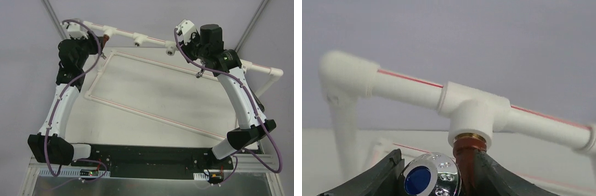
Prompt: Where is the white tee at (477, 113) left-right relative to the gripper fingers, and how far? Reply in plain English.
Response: The TCP must translate sideways to align with the white tee at (477, 113), by 1.2 inches to the right.

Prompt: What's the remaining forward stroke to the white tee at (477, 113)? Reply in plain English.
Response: In the pointing direction, the distance still to close between the jaws and the white tee at (477, 113) is 1.6 inches.

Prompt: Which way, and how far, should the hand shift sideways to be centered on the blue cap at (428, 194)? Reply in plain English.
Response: Centering the tool tip on the blue cap at (428, 194) calls for a sideways translation of 0.2 inches to the left.

